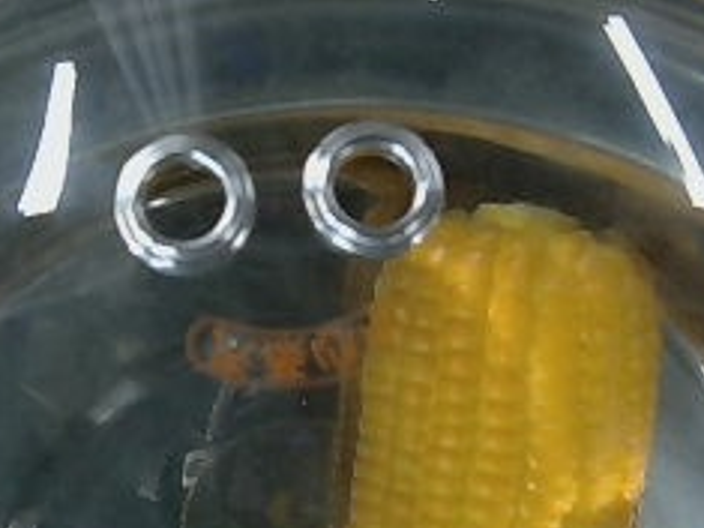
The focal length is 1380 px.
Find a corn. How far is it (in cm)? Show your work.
Position in the image: (510, 370)
Opposite edges: (356, 445), (643, 487)
Size in the image = sqrt((643 - 356)^2 + (487 - 445)^2) = 290 px
True size ≈ 4.9 cm
Depth = focal length * true size / size in the image = 1380 * 4.9 / 290 = 23.3 cm
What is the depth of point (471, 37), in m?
0.195
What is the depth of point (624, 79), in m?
0.196
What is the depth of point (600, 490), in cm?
22.7
